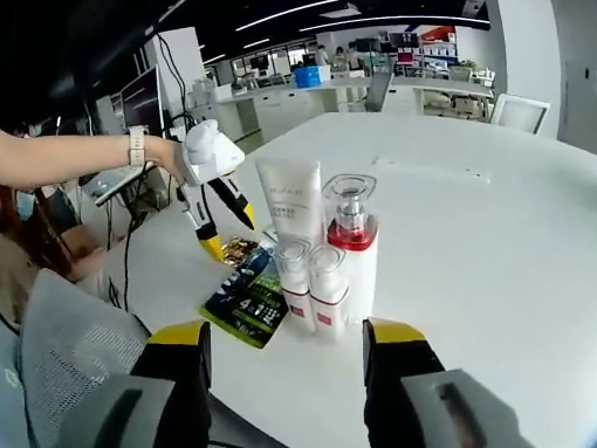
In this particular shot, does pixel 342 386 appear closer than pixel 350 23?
Yes

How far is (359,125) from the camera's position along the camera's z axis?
89.1cm

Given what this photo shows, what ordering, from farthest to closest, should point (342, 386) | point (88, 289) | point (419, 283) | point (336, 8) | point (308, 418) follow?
point (336, 8)
point (88, 289)
point (419, 283)
point (342, 386)
point (308, 418)

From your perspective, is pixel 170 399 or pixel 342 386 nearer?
pixel 170 399

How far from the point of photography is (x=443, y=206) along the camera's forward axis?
39.4 cm

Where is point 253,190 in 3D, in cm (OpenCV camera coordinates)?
(-10.7, -8.1, 57.8)

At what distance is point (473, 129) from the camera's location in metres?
0.714

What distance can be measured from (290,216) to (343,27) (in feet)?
19.907

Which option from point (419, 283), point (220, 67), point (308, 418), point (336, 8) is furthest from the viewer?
point (220, 67)

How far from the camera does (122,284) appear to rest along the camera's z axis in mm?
367

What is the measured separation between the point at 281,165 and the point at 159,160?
0.221 metres

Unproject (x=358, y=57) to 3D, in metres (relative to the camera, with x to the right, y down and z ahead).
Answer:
(1.393, -3.690, 4.492)

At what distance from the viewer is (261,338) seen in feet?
0.851

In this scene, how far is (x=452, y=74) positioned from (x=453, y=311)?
13.913 ft

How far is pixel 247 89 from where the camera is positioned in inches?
143.71

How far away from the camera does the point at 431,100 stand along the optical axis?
131.16 inches

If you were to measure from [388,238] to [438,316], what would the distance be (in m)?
0.154

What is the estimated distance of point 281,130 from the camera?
2.964 meters

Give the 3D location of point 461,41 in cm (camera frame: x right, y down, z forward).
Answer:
(356.7, -381.5, 327.7)

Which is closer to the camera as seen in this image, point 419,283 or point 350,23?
point 419,283

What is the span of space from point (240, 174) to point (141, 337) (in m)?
0.506

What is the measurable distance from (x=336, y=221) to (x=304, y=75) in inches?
111.74

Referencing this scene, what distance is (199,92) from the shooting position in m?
3.243
